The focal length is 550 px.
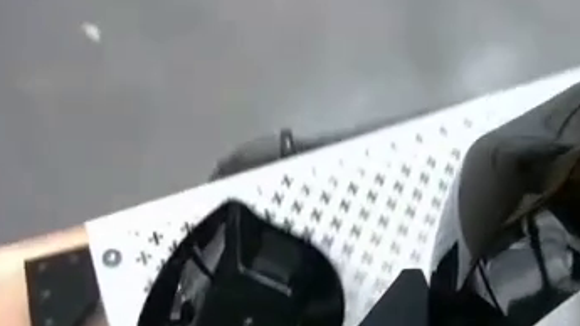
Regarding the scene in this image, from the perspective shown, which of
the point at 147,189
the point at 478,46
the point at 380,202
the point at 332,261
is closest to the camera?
the point at 332,261

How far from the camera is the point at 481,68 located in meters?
1.551

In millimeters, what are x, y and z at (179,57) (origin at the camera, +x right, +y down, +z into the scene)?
(-295, -286, 1601)

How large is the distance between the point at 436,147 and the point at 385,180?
0.124 feet

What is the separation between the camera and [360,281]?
273mm

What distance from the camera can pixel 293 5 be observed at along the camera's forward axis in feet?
5.516

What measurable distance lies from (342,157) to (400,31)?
140.9cm

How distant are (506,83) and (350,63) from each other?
0.458 m

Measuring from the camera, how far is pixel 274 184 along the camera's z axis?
0.300 m

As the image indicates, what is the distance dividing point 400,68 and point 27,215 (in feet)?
3.355

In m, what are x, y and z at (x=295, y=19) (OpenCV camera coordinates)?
(0.022, -0.419, 1.656)

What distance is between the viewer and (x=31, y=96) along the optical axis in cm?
155.2

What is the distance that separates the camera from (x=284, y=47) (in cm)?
160.8

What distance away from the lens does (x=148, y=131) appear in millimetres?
1489

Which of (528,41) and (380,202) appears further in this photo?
(528,41)

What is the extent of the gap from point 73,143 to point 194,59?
384 millimetres

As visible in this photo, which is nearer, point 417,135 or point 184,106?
point 417,135

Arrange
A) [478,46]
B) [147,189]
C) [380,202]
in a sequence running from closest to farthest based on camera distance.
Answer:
[380,202], [147,189], [478,46]

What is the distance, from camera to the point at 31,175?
4.723 feet

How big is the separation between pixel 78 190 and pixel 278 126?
508mm

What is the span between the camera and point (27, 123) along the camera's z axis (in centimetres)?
151.3

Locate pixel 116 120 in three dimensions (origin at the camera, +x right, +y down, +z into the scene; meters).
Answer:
(-0.435, -0.106, 1.510)

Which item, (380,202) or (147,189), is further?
(147,189)
